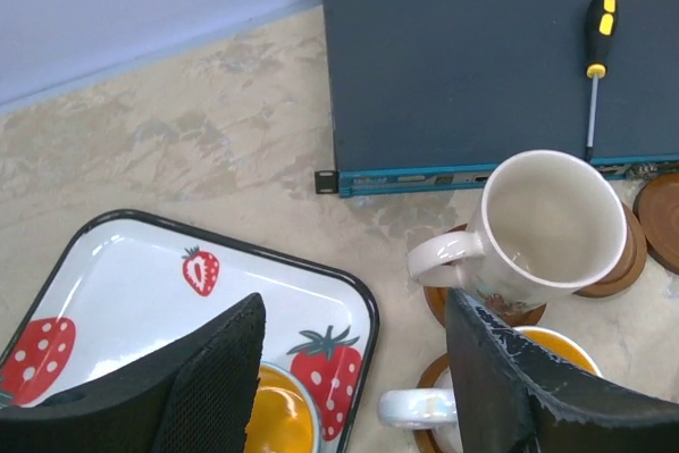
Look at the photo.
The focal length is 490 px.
How far is the tray at (127,296) displaced sideways from the gripper fingers?
(1) 20.3 centimetres right (2) 20.3 centimetres left

(2)

What is the projected distance from the fingertips to the tray at (127,296) along the approach direction?
(1) 13.9 centimetres (2) 20.8 centimetres (3) 9.3 centimetres (4) 6.2 centimetres

(1)

